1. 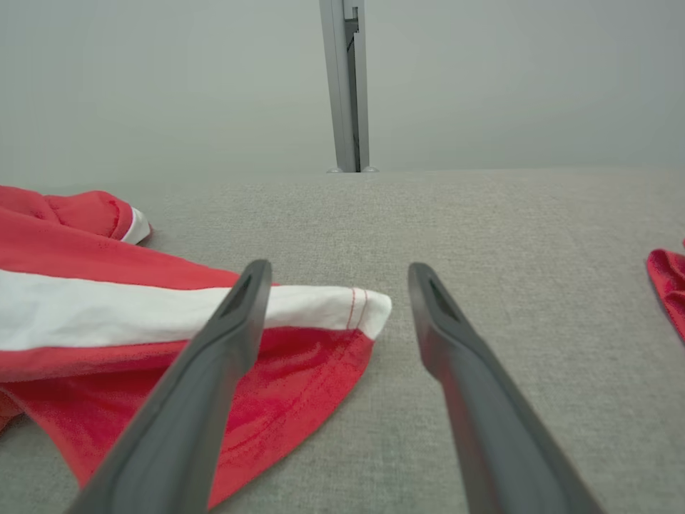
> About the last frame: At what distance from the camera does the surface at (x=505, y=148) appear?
60.6 centimeters
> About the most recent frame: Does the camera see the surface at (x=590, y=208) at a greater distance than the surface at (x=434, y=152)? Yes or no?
No
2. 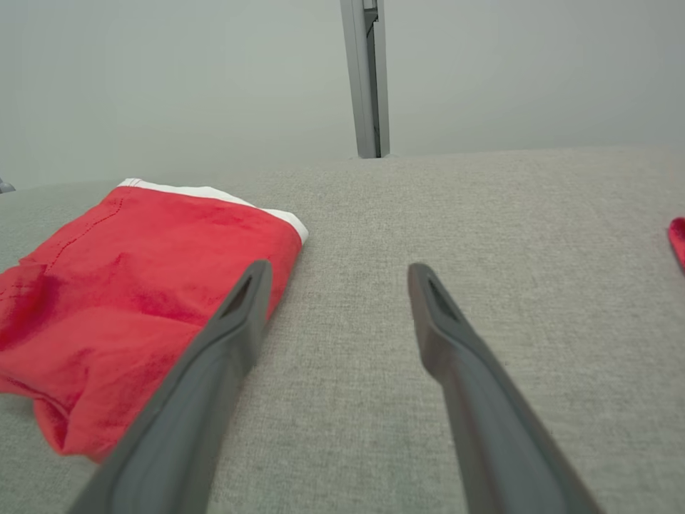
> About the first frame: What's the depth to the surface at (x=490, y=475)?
5.6 centimeters
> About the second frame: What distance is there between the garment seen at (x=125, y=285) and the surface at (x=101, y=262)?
2.7 centimeters
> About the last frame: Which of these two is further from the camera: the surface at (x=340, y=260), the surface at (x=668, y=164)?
The surface at (x=668, y=164)
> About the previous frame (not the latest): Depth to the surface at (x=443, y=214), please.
28.0 centimeters
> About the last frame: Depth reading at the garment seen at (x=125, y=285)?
18.4 centimeters
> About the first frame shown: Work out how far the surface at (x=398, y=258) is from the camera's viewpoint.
23.6 centimeters
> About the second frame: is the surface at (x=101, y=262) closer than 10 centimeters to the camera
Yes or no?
No
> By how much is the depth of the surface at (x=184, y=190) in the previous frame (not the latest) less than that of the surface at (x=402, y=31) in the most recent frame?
18.3 centimeters
